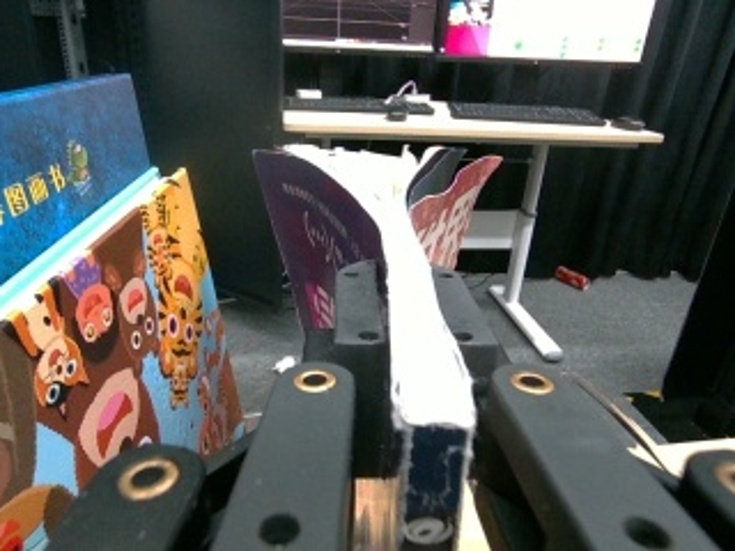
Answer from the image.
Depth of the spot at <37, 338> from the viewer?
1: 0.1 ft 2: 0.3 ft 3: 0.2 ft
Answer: 2
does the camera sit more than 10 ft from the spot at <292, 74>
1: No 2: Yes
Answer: 1
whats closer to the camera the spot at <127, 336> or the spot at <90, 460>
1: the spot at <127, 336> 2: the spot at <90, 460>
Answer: 2
